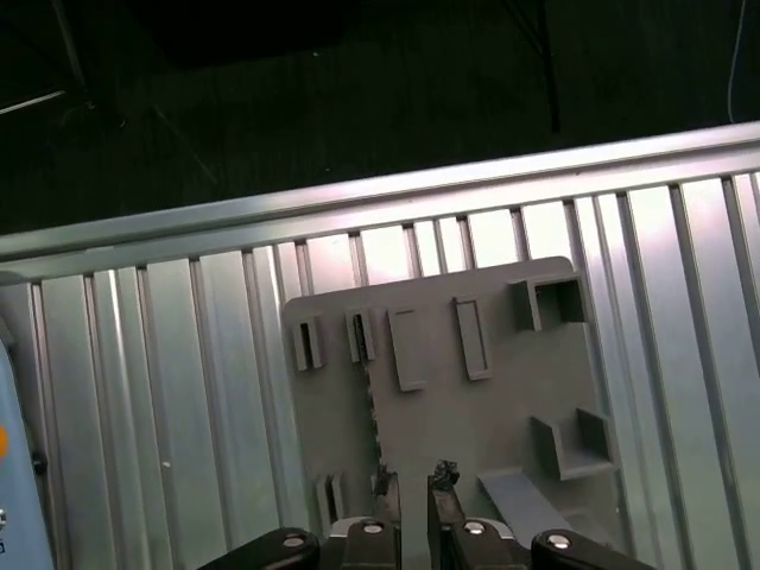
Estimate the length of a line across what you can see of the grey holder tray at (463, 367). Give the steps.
Physical size ≈ 20.9 cm
Edge pixels: (302, 441), (596, 398)
Size in pixels = √((596 - 302)² + (441 - 398)²) = 297 px
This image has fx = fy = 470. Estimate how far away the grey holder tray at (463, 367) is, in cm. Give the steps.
Distance from the camera = focal length × physical size / size in pixels = 470 × 20.9 / 297 = 33.1 cm
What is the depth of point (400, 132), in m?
1.173
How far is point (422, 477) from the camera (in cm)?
32.4
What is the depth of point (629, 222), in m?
0.345
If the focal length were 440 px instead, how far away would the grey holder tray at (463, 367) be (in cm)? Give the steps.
Distance from the camera = focal length × physical size / size in pixels = 440 × 20.9 / 297 = 31.0 cm
